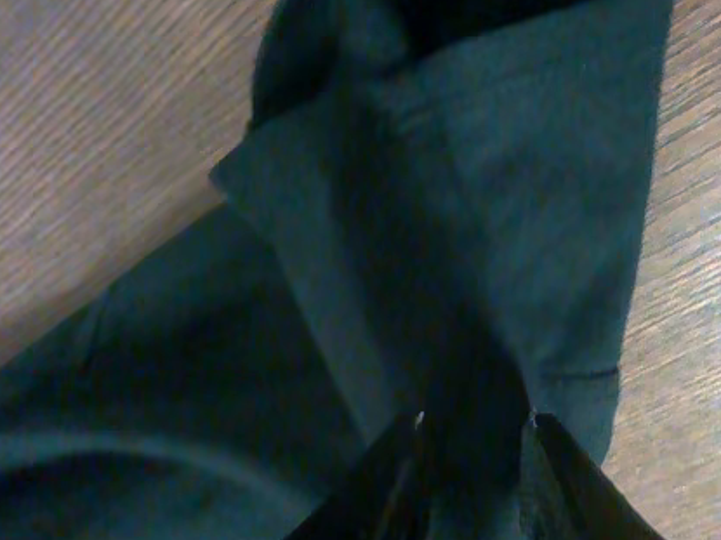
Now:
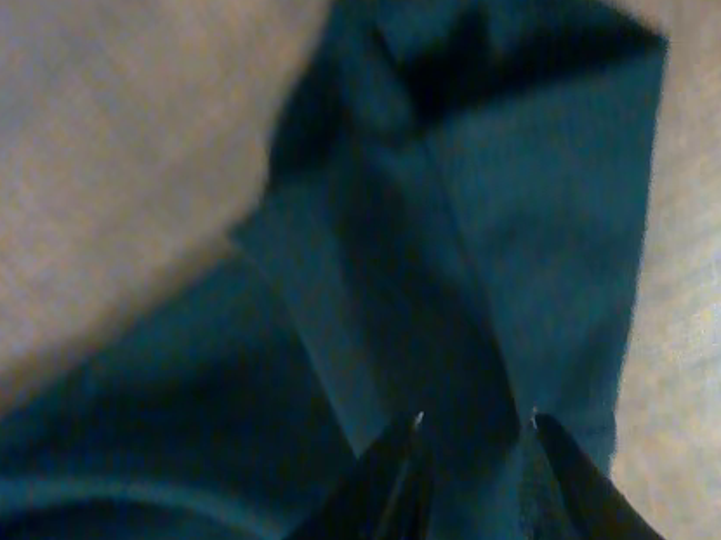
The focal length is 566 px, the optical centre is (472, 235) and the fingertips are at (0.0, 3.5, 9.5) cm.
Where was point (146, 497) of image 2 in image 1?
[141, 450]
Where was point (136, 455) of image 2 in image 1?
[129, 410]
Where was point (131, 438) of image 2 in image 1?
[123, 393]
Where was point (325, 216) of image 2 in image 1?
[314, 155]
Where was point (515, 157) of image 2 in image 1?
[515, 89]
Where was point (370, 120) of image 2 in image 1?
[361, 55]
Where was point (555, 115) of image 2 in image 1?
[558, 44]
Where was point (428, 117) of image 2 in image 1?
[422, 47]
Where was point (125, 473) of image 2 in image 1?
[119, 426]
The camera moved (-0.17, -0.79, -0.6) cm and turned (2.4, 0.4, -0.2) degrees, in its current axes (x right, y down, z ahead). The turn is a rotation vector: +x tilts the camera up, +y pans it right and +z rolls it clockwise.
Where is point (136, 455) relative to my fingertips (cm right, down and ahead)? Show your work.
Same point in image 1: (129, 410)
Lens distortion: small
Without the rotation = (129, 410) rotated by (-2.4, -0.4, 0.2) degrees = (118, 436)
Parallax in y = 436 - 455 = -19 px
Pixels from centre = 436 - 235 = 201 px
Depth = (focal length × move down - pixels from centre × move ahead) / parallax = (566 × (-0.79) - 201 × (-0.6)) / (-19) = (-447.14 - (-120.6)) / (-19) = -326.54 / (-19) = 17.2 cm
Right of the camera ≈ -10.4 cm
Down from the camera ≈ 6.8 cm
From the fingertips = (right, down, depth) - fingertips = (-10.4, 6.8, 17.2) - (0.0, 3.5, 9.5) = (-10.4, 3.3, 7.7) cm
Between the fingers? no
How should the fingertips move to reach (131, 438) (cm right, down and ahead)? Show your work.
Same point in image 1: (123, 393)
Lens distortion: small
Without the rotation = (123, 393) rotated by (-2.4, -0.4, 0.2) degrees = (112, 418)
Parallax in y = 418 - 438 = -20 px
Pixels from centre = 418 - 235 = 183 px
Depth = (focal length × move down - pixels from centre × move ahead) / parallax = (566 × (-0.79) - 183 × (-0.6)) / (-20) = (-447.14 - (-109.8)) / (-20) = -337.34 / (-20) = 16.9 cm
Right of the camera = (x - centre x) × depth / focal length = (131 - 472) × 16.9 / 566 = -10.2 cm
Down from the camera = (y - centre y) × depth / focal length = (438 - 235) × 16.9 / 566 = 6.1 cm
From the fingertips = (right, down, depth) - fingertips = (-10.2, 6.1, 16.9) - (0.0, 3.5, 9.5) = (-10.2, 2.6, 7.4) cm
Between the fingers? no
